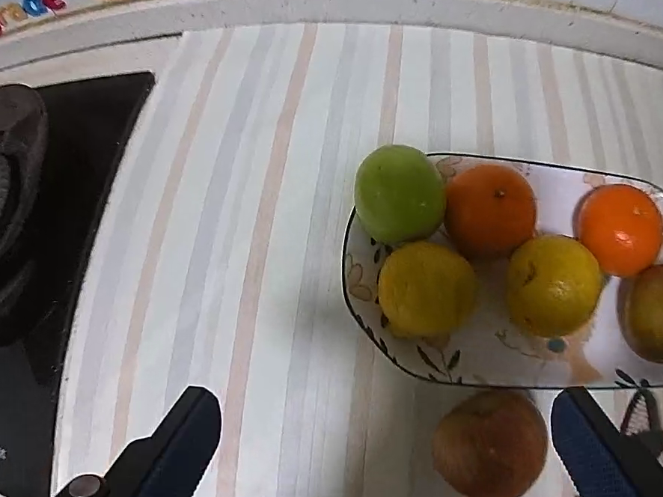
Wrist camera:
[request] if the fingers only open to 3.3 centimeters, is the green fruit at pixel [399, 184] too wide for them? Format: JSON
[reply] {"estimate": true}
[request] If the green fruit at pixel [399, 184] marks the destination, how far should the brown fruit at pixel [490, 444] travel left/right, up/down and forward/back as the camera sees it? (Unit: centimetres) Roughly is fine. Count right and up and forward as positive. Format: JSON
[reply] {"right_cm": -5, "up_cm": 14, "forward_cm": 4}
